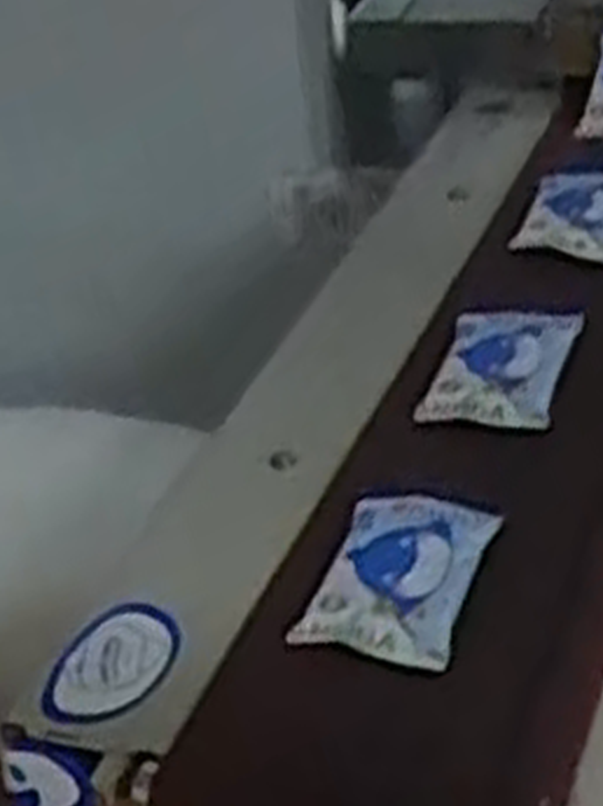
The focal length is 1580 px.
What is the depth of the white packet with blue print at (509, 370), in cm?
110.7
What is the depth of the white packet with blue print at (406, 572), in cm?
91.1
